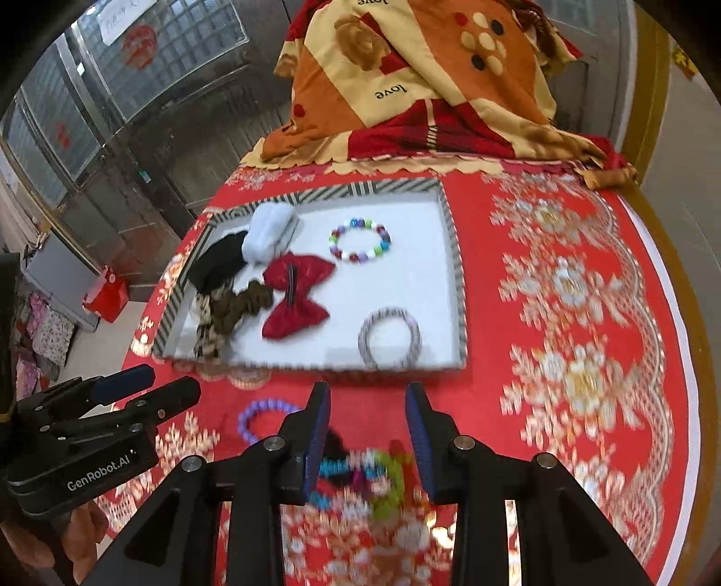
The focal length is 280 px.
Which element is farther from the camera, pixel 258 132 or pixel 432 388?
pixel 258 132

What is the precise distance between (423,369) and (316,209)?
25.9 centimetres

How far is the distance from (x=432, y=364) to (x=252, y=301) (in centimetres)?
18.9

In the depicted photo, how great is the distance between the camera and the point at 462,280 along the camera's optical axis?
216mm

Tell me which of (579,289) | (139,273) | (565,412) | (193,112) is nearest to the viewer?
(565,412)

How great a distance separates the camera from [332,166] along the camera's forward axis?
0.41 meters

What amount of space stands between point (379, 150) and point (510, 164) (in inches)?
8.37

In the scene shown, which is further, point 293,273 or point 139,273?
point 139,273

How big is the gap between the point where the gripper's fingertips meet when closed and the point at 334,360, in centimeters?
11.6

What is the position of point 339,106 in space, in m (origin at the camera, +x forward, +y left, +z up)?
(0.402, 0.043, 0.394)

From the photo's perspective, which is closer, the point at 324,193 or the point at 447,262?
the point at 447,262

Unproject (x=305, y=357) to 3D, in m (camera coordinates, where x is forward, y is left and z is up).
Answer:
(0.249, 0.053, -0.035)

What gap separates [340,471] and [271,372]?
0.380ft

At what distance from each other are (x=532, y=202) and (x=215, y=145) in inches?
36.50

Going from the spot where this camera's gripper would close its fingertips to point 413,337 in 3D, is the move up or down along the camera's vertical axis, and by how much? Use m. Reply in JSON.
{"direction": "up", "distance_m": 0.021}

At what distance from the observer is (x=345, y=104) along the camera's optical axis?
1.312ft

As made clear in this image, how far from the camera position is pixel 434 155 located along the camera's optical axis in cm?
37.5

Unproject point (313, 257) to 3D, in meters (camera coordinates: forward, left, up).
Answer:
(0.289, 0.054, 0.066)

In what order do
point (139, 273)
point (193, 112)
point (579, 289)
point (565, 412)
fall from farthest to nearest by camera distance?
point (139, 273), point (193, 112), point (579, 289), point (565, 412)

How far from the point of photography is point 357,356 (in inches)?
9.42

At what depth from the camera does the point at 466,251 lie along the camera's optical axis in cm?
27.8

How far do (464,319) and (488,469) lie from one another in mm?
146

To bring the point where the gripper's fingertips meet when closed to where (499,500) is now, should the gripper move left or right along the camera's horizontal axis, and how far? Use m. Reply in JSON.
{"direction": "right", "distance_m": 0.033}

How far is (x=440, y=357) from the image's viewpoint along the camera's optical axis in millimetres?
224

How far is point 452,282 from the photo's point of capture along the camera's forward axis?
0.25m

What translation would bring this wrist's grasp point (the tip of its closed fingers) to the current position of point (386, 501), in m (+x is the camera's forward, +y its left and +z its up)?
(0.045, -0.016, -0.098)

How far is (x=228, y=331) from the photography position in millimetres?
263
